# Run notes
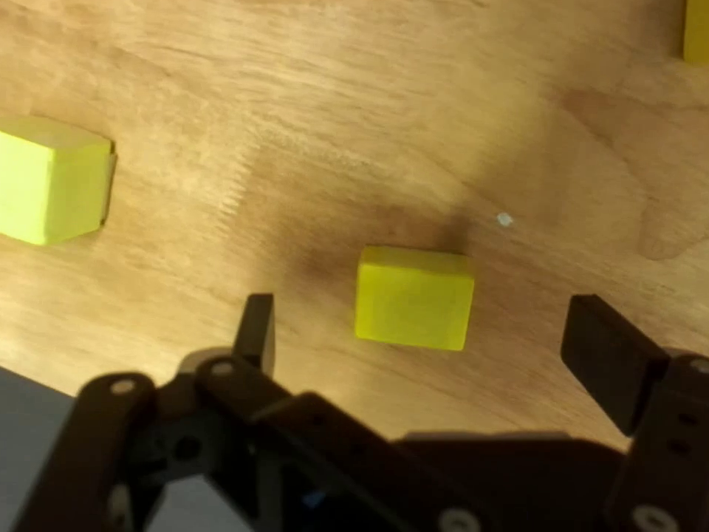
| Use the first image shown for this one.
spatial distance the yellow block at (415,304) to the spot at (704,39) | 10.8 cm |
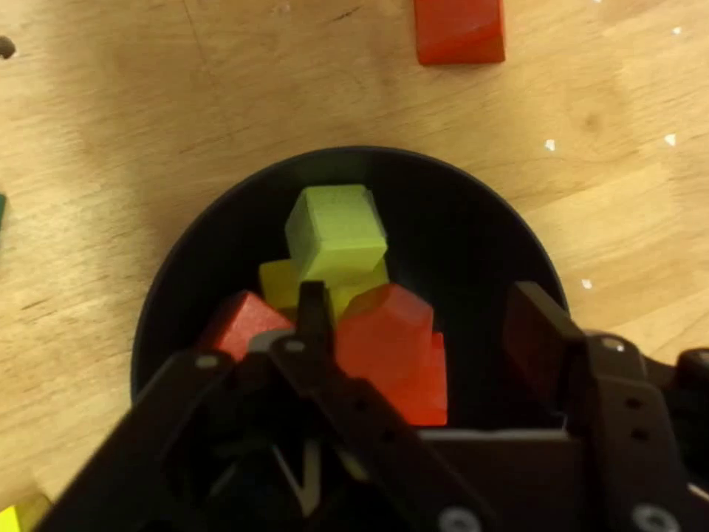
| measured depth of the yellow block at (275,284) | 23.5 cm |
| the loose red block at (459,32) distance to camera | 24.8 cm |
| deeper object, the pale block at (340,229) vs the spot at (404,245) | The spot at (404,245) |
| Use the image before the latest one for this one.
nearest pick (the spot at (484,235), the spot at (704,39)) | The spot at (704,39) |
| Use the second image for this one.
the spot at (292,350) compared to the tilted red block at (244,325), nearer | The spot at (292,350) |
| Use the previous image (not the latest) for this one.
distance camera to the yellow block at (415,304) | 17.6 cm |
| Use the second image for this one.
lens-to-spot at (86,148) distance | 23.6 cm |
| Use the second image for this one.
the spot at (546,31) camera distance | 28.5 cm |
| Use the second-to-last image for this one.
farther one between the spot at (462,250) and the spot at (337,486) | The spot at (462,250) |
